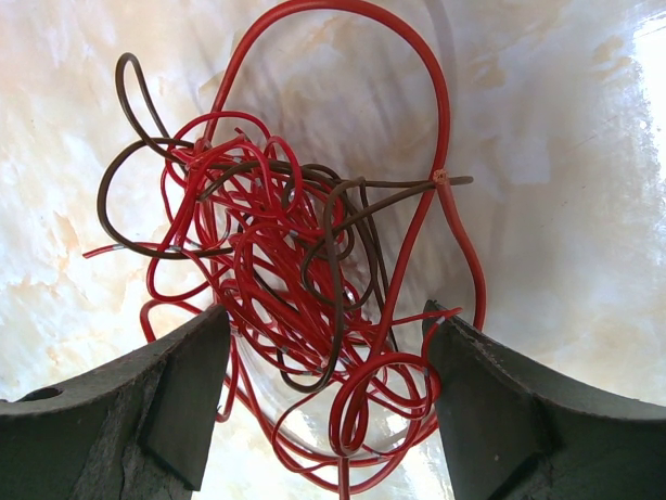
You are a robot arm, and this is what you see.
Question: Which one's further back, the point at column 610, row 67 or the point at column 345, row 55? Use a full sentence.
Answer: Between the point at column 610, row 67 and the point at column 345, row 55, the object deeper in the scene is the point at column 345, row 55.

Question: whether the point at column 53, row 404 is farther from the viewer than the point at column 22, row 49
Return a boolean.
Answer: False

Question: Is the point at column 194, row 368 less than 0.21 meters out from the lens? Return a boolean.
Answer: True

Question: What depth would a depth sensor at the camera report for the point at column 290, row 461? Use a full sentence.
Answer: In this image, the depth of the point at column 290, row 461 is roughly 0.213 meters.

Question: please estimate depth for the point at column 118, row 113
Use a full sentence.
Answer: The range from the camera to the point at column 118, row 113 is 0.176 meters.

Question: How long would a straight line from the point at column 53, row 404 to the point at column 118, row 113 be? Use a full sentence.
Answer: The vector from the point at column 53, row 404 to the point at column 118, row 113 has a length of 0.145 meters.

